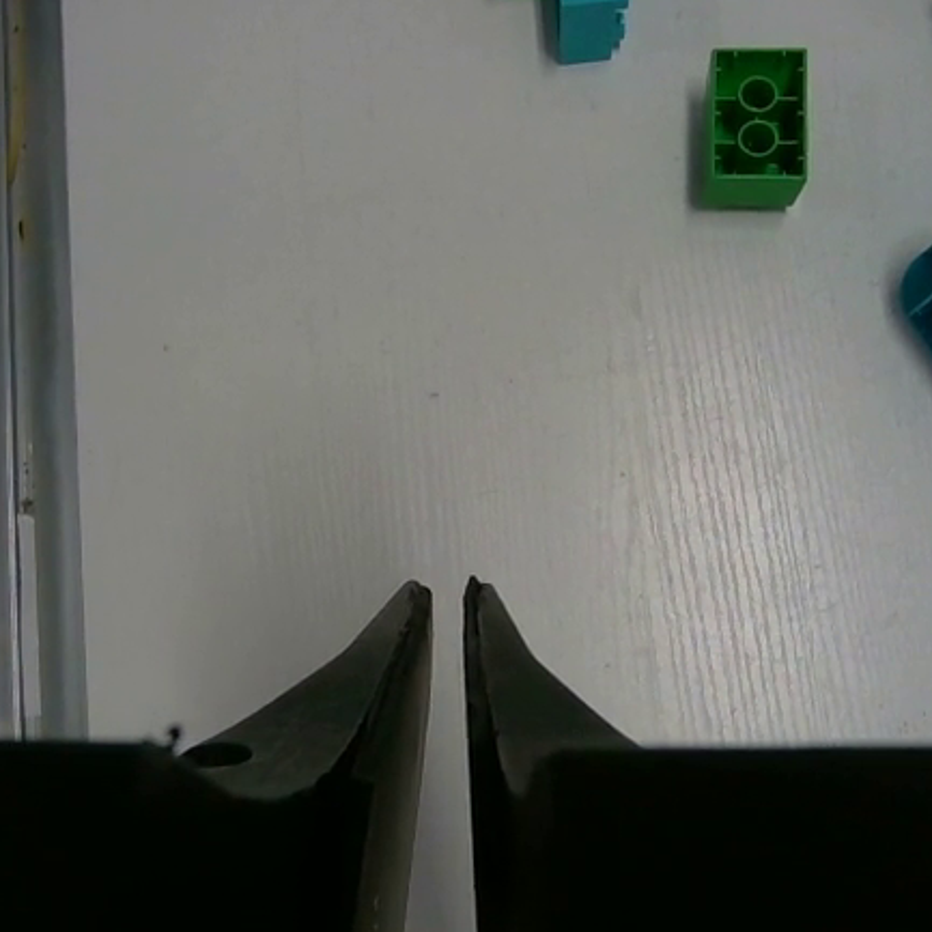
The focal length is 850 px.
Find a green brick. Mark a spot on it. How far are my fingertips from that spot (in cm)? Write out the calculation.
Where the fingertips would meet: pixel (447, 604), depth ≈ 14.9 cm
Green brick: pixel (756, 87), depth ≈ 28.6 cm
Forward = object depth - fingertip depth = 28.6 - 14.9 = 13.7 cm
Right of the fingertips ≈ 10.0 cm
Down from the fingertips ≈ -16.1 cm
Straight-line distance = √(forward² + right² + down²) = √(13.7² + 10.0² + (-16.1)²) = 23.4 cm
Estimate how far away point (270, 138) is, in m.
0.32
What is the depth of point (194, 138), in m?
0.32
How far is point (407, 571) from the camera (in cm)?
29.3
